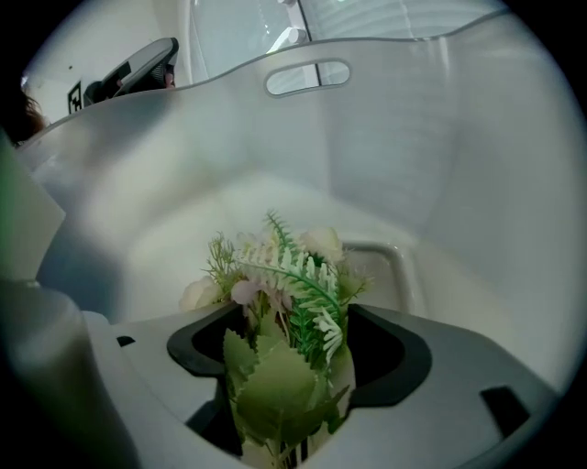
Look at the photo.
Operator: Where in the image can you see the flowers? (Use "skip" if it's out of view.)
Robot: (285, 285)
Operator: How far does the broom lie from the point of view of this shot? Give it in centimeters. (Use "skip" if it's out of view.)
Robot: skip
